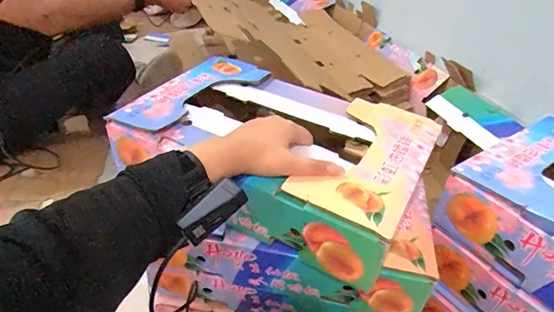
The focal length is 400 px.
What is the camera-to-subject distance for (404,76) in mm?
1141

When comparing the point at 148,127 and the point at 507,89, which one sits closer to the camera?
the point at 148,127

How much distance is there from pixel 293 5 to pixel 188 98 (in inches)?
52.14

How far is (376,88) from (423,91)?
0.423 feet

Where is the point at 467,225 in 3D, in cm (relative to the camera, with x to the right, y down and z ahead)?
(24.8, 8.9, 51.9)

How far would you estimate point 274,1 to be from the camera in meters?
1.92

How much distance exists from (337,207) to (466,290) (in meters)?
0.27

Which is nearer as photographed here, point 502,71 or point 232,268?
point 232,268

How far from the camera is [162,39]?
1821 millimetres

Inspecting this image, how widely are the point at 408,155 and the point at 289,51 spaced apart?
2.760 feet

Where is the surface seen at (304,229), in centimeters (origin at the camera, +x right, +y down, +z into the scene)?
(3.1, 8.3, 45.2)

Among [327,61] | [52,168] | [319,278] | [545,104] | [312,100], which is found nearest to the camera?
[319,278]

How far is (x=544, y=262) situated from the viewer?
1.471 ft

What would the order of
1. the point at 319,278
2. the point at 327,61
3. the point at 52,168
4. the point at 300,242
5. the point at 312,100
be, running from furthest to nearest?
1. the point at 327,61
2. the point at 52,168
3. the point at 312,100
4. the point at 319,278
5. the point at 300,242

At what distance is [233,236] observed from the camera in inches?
20.40

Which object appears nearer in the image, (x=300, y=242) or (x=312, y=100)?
(x=300, y=242)

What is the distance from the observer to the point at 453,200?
523 mm

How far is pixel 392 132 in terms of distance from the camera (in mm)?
541

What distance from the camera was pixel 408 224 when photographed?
554 millimetres

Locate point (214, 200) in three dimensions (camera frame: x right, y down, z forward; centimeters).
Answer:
(-6.1, 4.3, 38.9)

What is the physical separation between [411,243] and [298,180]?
184 millimetres

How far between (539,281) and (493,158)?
0.16m

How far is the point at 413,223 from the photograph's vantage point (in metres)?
0.55
